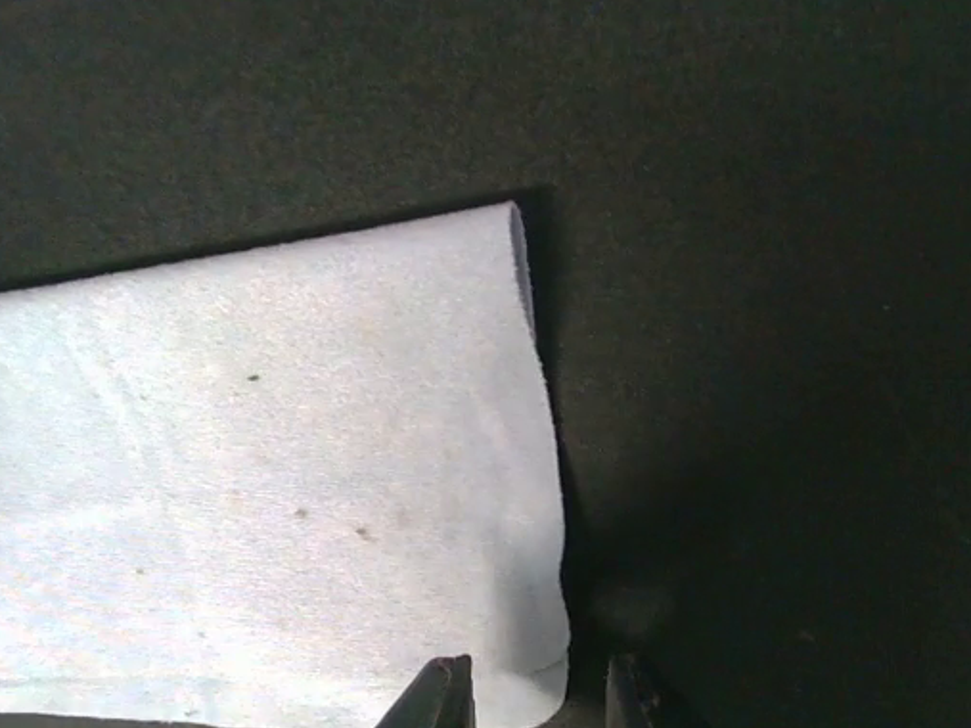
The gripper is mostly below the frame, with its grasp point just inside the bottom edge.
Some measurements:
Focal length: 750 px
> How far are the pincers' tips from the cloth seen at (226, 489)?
Something like 5.6 centimeters.
